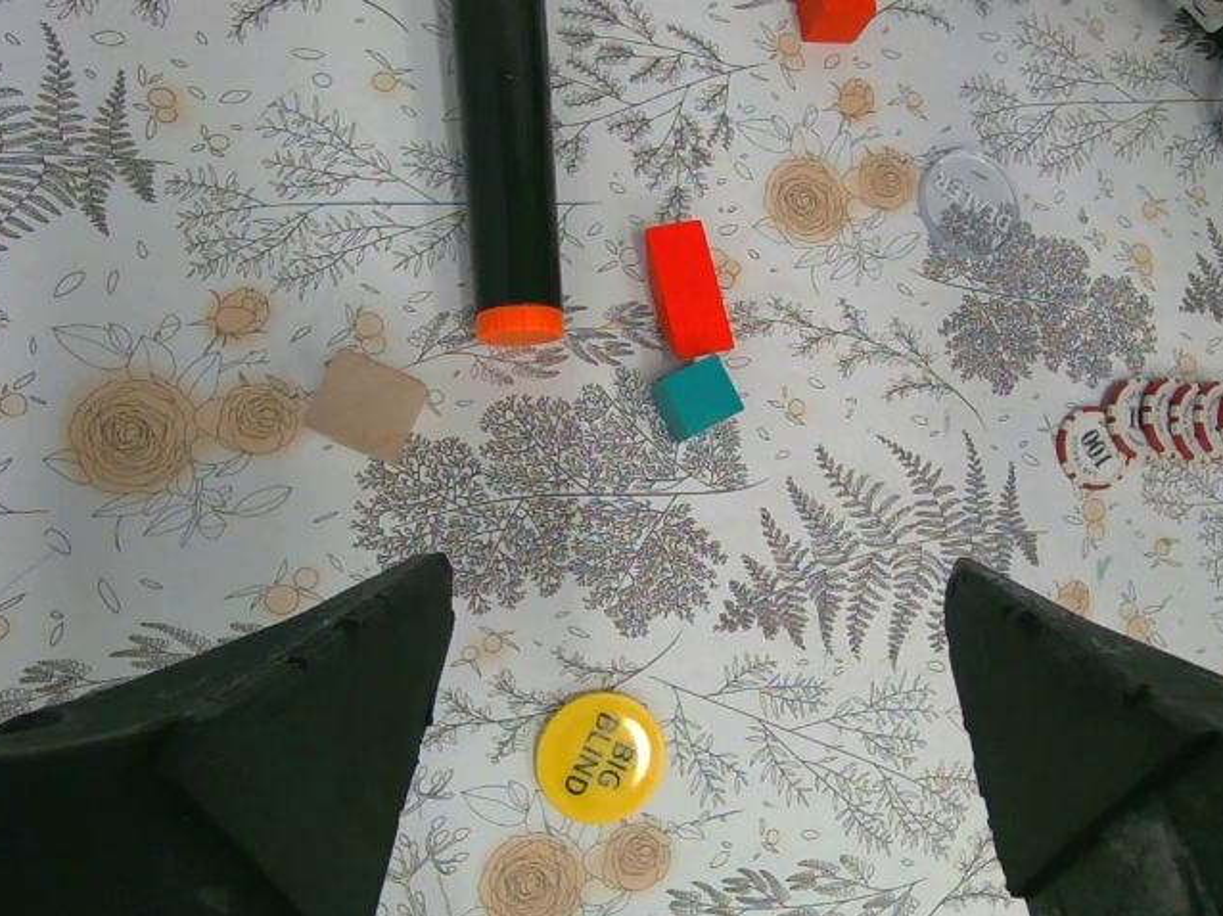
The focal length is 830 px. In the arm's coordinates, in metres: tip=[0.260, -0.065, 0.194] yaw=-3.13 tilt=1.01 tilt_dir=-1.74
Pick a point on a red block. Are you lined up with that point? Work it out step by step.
Red block: pixel (691, 307)
Spot straight below the gripper: (575, 565)
Error right in the image ~ 0.041 m
Error up in the image ~ 0.103 m
Image right, in the arm's axes = (cos(yaw), sin(yaw)) = (cos(-3.13), sin(-3.13)) = (-1.000, -0.012)
Image up, in the arm's axes = (-sin(yaw), cos(yaw)) = (0.012, -1.000)
Move = error right * image right + error up * image up = 0.041 * (-1.000, -0.012) + 0.103 * (0.012, -1.000) = (-0.040, -0.103) m
Goal = tip + move = (0.260, -0.065) + (-0.040, -0.103) = (0.220, -0.168) m
Distance to move = sqrt((-0.040)**2 + (-0.103)**2) = 0.110 m
Lined up (within 0.02 m)? 0.110 >= 0.02, so no
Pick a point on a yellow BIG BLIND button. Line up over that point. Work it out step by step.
Yellow BIG BLIND button: pixel (600, 752)
Spot straight below the gripper: (575, 565)
Error right in the image ~ 0.010 m
Error up in the image ~ -0.072 m
Image right, in the arm's axes = (cos(yaw), sin(yaw)) = (cos(-3.13), sin(-3.13)) = (-1.000, -0.012)
Image up, in the arm's axes = (-sin(yaw), cos(yaw)) = (0.012, -1.000)
Move = error right * image right + error up * image up = 0.010 * (-1.000, -0.012) + (-0.072) * (0.012, -1.000) = (-0.011, 0.072) m
Goal = tip + move = (0.260, -0.065) + (-0.011, 0.072) = (0.249, 0.007) m
Distance to move = sqrt((-0.011)**2 + 0.072**2) = 0.073 m
Lined up already (within 0.02 m)? 0.073 >= 0.02, so no
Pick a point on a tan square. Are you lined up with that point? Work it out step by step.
Tan square: pixel (369, 401)
Spot straight below the gripper: (575, 565)
Error right in the image ~ -0.077 m
Error up in the image ~ 0.059 m
Image right, in the arm's axes = (cos(yaw), sin(yaw)) = (cos(-3.13), sin(-3.13)) = (-1.000, -0.012)
Image up, in the arm's axes = (-sin(yaw), cos(yaw)) = (0.012, -1.000)
Move = error right * image right + error up * image up = -0.077 * (-1.000, -0.012) + 0.059 * (0.012, -1.000) = (0.078, -0.058) m
Goal = tip + move = (0.260, -0.065) + (0.078, -0.058) = (0.338, -0.123) m
Distance to move = sqrt(0.078**2 + (-0.058)**2) = 0.097 m
Lined up (within 0.02 m)? 0.097 >= 0.02, so no
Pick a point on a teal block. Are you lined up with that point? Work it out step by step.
Teal block: pixel (696, 397)
Spot straight below the gripper: (575, 565)
Error right in the image ~ 0.042 m
Error up in the image ~ 0.065 m
Image right, in the arm's axes = (cos(yaw), sin(yaw)) = (cos(-3.13), sin(-3.13)) = (-1.000, -0.012)
Image up, in the arm's axes = (-sin(yaw), cos(yaw)) = (0.012, -1.000)
Move = error right * image right + error up * image up = 0.042 * (-1.000, -0.012) + 0.065 * (0.012, -1.000) = (-0.041, -0.066) m
Goal = tip + move = (0.260, -0.065) + (-0.041, -0.066) = (0.219, -0.131) m
Distance to move = sqrt((-0.041)**2 + (-0.066)**2) = 0.078 m
Lined up (within 0.02 m)? 0.078 >= 0.02, so no
